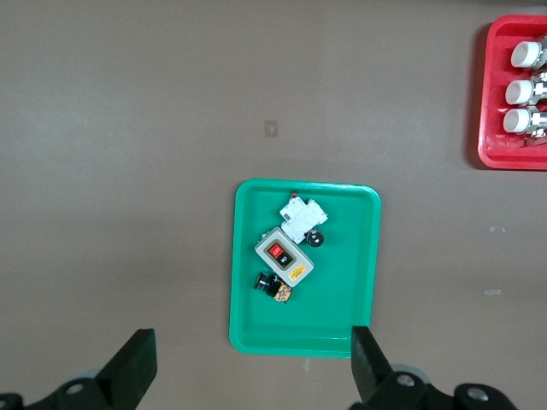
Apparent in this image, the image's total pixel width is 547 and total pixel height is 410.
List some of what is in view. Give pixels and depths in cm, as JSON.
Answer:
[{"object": "green tray", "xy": [342, 290], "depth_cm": 64.0}]

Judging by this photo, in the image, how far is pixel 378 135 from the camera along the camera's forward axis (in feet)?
2.01

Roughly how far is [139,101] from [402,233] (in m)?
0.55

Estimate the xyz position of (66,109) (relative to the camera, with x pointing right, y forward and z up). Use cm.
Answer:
(-38.2, 59.7, 18.0)

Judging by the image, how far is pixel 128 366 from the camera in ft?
0.40

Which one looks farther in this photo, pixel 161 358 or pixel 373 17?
pixel 161 358

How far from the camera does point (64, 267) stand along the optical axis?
2.069 feet

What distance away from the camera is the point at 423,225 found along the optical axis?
633 mm

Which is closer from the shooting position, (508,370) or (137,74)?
(137,74)

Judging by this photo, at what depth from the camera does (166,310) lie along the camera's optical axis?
644mm

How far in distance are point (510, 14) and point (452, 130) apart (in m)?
0.21

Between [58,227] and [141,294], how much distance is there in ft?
0.66

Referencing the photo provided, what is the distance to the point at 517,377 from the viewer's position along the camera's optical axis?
2.205 ft

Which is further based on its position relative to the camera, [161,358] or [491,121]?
[161,358]

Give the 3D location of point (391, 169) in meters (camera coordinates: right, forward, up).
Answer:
(0.217, 0.619, 0.073)

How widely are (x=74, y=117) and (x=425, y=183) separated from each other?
2.165ft

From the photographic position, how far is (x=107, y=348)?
0.65 metres

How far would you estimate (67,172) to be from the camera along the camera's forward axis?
0.61m
